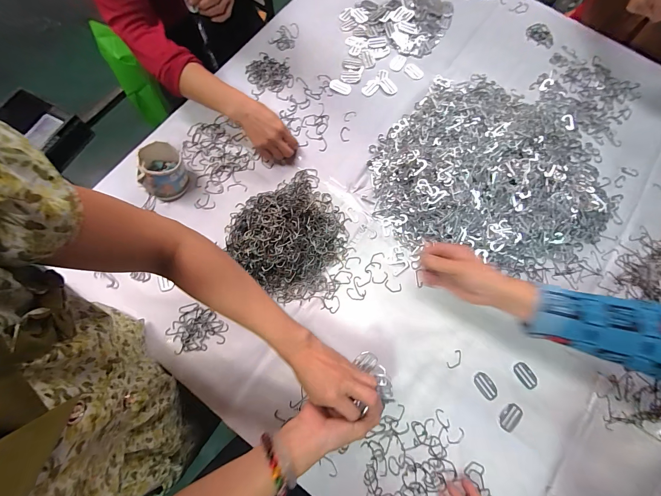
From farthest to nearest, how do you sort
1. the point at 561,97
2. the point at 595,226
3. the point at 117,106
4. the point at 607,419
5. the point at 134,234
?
the point at 117,106 → the point at 561,97 → the point at 595,226 → the point at 607,419 → the point at 134,234

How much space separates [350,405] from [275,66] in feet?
2.383

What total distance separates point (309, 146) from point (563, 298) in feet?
1.710

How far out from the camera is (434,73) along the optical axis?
71.4 cm

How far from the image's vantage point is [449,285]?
427 millimetres

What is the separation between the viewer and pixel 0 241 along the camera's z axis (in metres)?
0.194

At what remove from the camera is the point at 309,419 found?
1.265 ft

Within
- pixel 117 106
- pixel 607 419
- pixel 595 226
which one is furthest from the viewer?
pixel 117 106

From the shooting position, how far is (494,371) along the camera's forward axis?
0.522 meters

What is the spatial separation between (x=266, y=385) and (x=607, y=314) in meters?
0.506

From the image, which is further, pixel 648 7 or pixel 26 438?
pixel 648 7

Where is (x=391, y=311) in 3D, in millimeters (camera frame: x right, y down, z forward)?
(114, 119, 549)

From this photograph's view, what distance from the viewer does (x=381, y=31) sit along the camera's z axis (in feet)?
2.447

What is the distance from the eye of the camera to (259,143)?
0.571m

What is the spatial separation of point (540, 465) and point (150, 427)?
616 mm

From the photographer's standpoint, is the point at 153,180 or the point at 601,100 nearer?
the point at 153,180

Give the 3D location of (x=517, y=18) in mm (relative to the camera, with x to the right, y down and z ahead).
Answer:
(506, -620, 794)

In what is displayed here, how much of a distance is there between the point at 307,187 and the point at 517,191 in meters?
0.412

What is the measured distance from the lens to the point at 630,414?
20.15 inches

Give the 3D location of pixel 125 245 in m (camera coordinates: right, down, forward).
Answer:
(-0.201, -0.002, 0.288)

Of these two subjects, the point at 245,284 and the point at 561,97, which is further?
the point at 561,97

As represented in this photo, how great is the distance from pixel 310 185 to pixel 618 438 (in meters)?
0.701

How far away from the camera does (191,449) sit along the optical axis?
1.726 ft
